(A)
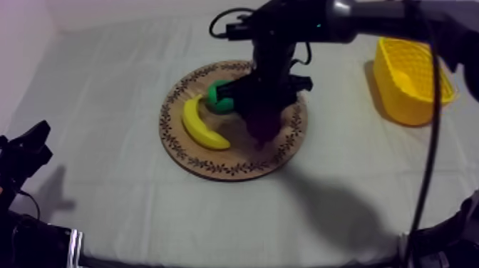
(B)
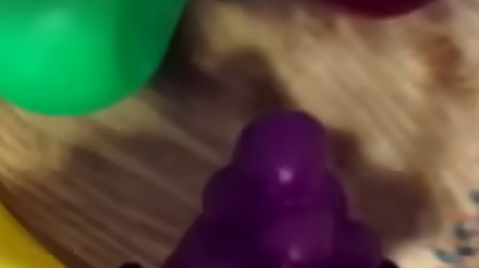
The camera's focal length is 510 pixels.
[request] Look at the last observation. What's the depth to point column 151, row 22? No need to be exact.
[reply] The camera sees point column 151, row 22 at a depth of 140 mm.
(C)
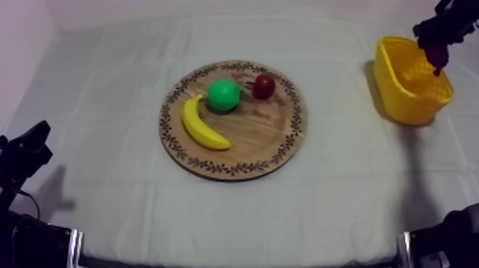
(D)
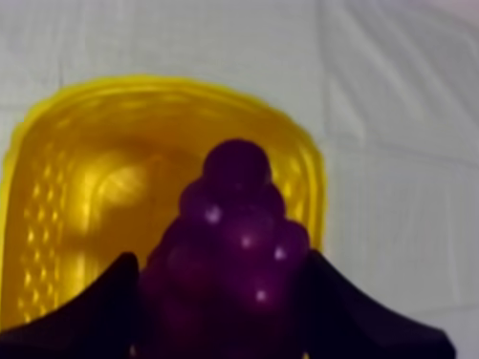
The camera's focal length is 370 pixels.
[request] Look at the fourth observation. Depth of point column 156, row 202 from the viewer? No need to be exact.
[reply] From the look of it, point column 156, row 202 is 283 mm from the camera.
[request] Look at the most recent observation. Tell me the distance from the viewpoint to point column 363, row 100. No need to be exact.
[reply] The z-distance from the camera to point column 363, row 100 is 359 mm.
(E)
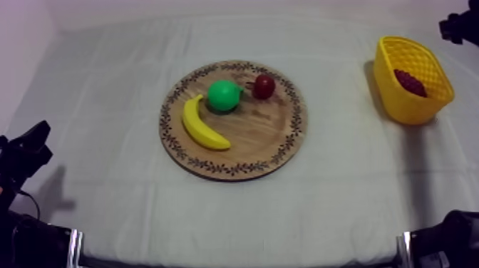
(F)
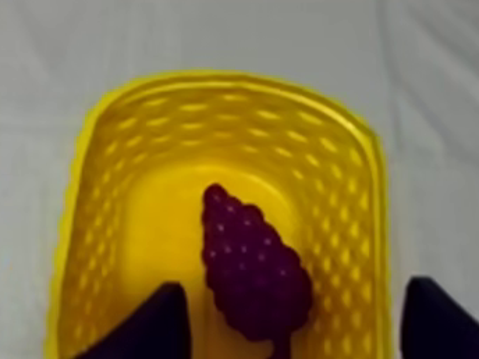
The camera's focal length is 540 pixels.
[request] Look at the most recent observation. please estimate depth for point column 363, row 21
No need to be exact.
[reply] From the lens, point column 363, row 21 is about 497 mm away.
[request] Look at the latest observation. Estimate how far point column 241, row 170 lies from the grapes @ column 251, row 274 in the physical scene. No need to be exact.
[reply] From the grapes @ column 251, row 274 to point column 241, row 170 it is 92 mm.
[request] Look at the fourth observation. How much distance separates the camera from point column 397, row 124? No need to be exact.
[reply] From the look of it, point column 397, row 124 is 367 mm from the camera.
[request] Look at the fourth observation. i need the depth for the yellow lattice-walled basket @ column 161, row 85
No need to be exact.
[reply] The yellow lattice-walled basket @ column 161, row 85 is at a depth of 202 mm.
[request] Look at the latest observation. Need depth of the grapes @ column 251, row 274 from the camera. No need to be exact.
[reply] From where the picture was taken, the grapes @ column 251, row 274 are about 346 mm away.
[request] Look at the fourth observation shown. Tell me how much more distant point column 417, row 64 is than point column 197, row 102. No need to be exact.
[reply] The offset in depth of point column 417, row 64 relative to point column 197, row 102 is 173 mm.
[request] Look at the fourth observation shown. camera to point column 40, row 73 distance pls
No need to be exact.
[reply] Along the camera's viewing axis, point column 40, row 73 is 281 mm out.
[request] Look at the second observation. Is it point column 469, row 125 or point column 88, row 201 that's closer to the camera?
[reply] Comparing point column 469, row 125 with point column 88, row 201, the nearer to the camera is point column 469, row 125.
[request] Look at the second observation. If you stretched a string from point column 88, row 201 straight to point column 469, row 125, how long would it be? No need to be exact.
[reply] The 3D distance between point column 88, row 201 and point column 469, row 125 comes to 147 mm.
